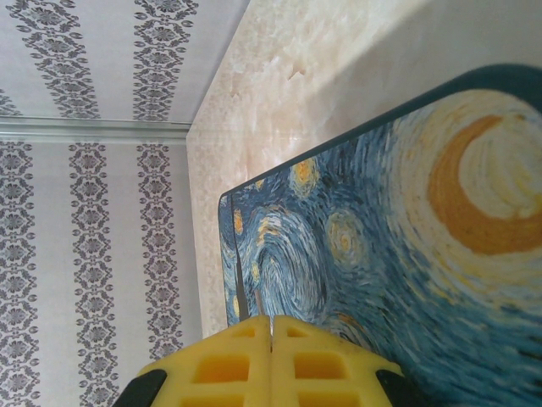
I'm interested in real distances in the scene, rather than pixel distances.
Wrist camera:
Now find how far the spot at (6,100) is from the spot at (195,283).
~19.4 inches
Guess how far the spot at (217,276) is from the lens.
Maybe 21.1 inches.
how far away is the spot at (6,100) from the camera in this shot
Approximately 22.5 inches.
How far into the scene is the spot at (336,207), counting from the camera?
Close to 3.8 inches.
